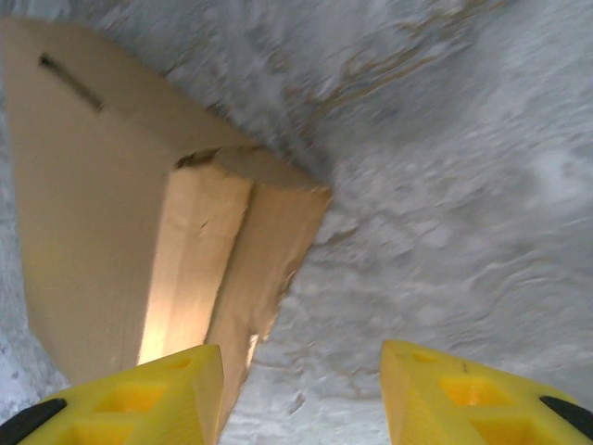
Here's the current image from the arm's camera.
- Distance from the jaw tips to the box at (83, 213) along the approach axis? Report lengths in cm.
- Estimated 11 centimeters.
